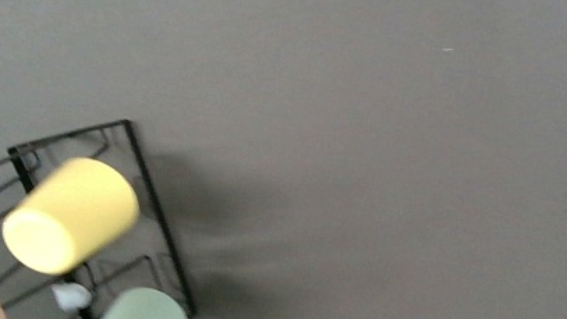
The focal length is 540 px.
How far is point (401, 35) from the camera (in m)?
0.48
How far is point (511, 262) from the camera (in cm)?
56.0
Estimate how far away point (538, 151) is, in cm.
51.4
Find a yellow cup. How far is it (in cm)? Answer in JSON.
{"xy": [82, 206], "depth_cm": 41.9}
